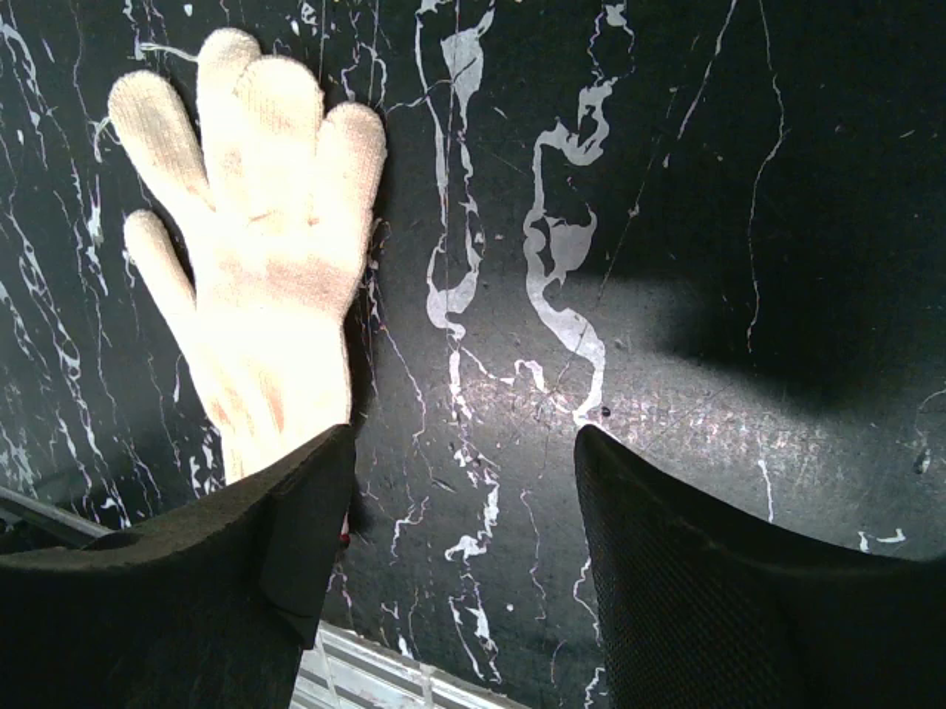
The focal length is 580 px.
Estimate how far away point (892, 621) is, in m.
0.042
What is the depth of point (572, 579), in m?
0.215
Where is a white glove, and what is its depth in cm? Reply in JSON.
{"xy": [271, 213], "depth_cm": 21.7}
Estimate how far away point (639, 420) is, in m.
0.180
